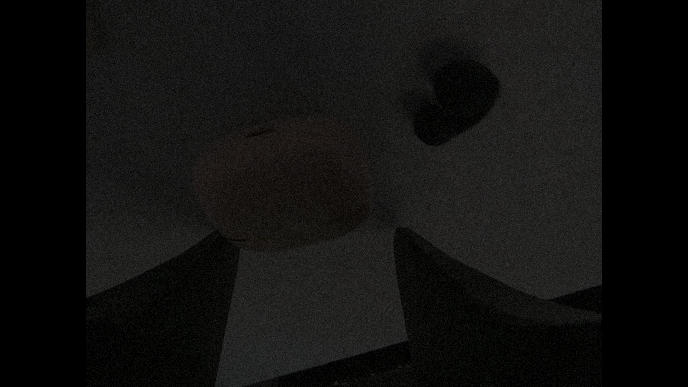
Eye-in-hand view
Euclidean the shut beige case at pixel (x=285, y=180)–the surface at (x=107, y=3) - 6.2cm
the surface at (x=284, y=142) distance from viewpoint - 10.1cm
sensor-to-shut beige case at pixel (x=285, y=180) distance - 10.4cm
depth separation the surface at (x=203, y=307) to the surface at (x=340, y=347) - 13.1cm
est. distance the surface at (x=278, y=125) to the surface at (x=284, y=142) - 0.7cm
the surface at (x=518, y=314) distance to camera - 6.6cm
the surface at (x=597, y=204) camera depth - 15.8cm
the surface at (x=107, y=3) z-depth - 8.6cm
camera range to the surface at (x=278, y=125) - 10.4cm
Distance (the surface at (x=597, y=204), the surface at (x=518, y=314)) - 11.9cm
